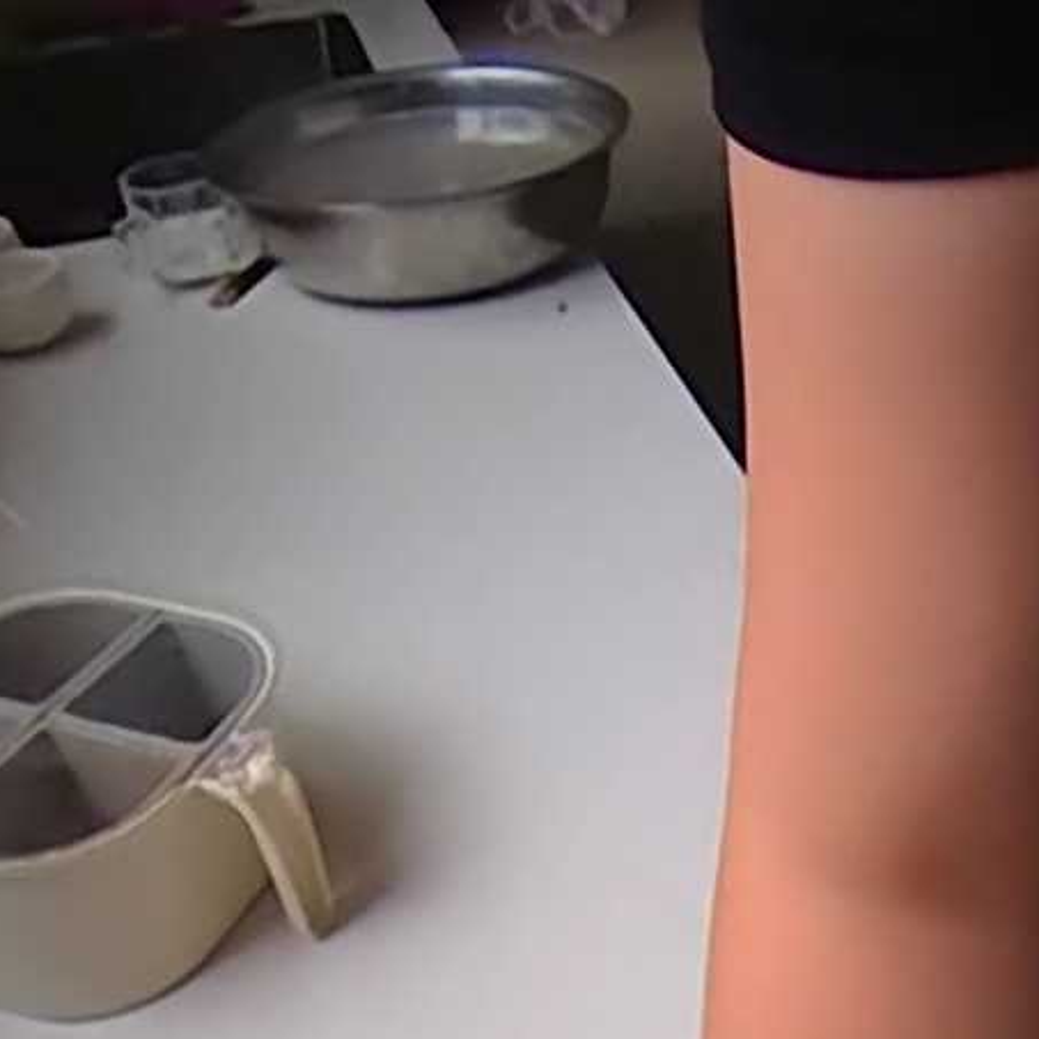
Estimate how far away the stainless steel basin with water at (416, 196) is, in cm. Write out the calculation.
Edge pixels: (214, 183), (629, 108)
Physical size ≈ 27.4 cm
Size in pixels = √((629 - 214)² + (183 - 108)²) = 422 px
Focal length ≈ 1580 px
Depth = focal length · physical size / size in pixels = 1580 · 27.4 / 422 = 102.6 cm
